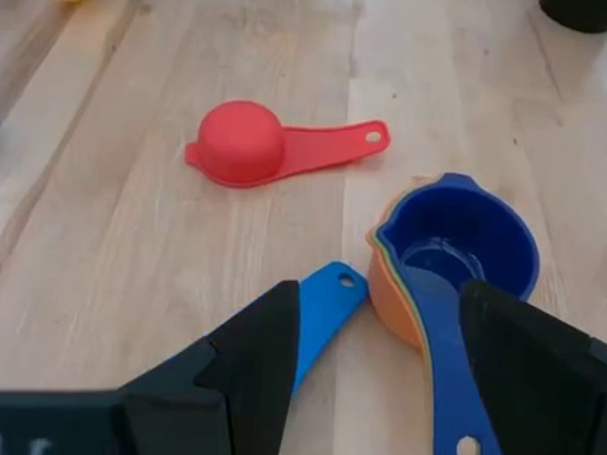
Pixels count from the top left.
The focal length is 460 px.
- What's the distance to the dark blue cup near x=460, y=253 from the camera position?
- The dark blue cup near x=460, y=253 lies at roughly 260 millimetres from the camera.
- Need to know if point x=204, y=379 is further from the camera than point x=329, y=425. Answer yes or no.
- no
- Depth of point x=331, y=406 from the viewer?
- From the viewpoint of this photo, point x=331, y=406 is 234 millimetres away.
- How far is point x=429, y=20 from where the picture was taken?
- The photo places point x=429, y=20 at a depth of 429 millimetres.
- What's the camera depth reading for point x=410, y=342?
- Measured from the camera, point x=410, y=342 is 246 millimetres away.
